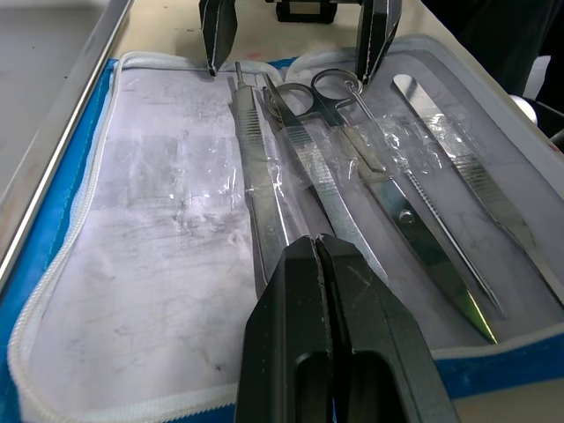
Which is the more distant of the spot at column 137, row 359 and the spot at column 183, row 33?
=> The spot at column 183, row 33
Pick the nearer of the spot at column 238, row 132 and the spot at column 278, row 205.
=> The spot at column 278, row 205
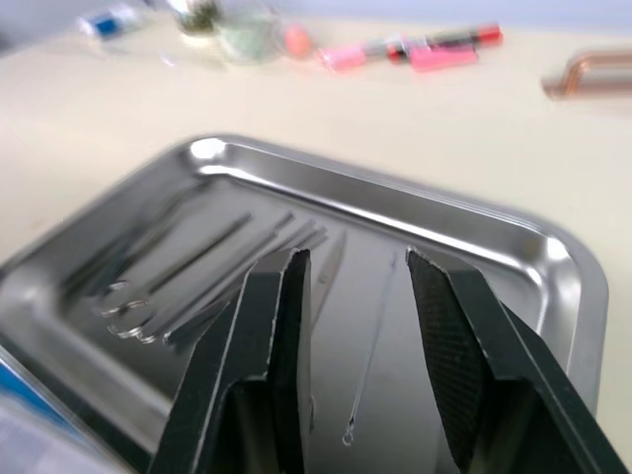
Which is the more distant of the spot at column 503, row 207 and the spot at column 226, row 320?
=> The spot at column 503, row 207
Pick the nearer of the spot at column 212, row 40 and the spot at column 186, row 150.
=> The spot at column 186, row 150
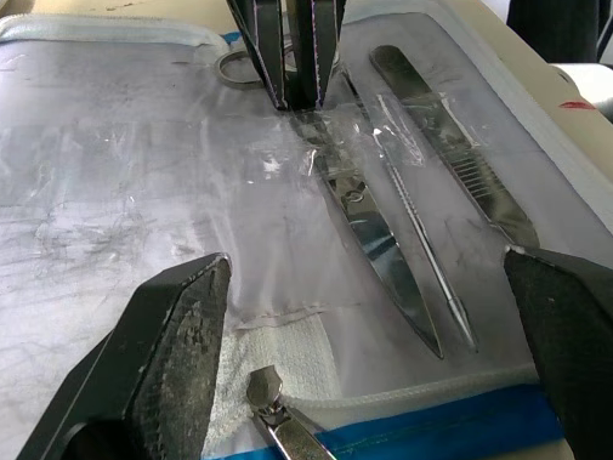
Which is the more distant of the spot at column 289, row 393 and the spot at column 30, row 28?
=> The spot at column 30, row 28
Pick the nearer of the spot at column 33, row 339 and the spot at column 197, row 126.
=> The spot at column 33, row 339
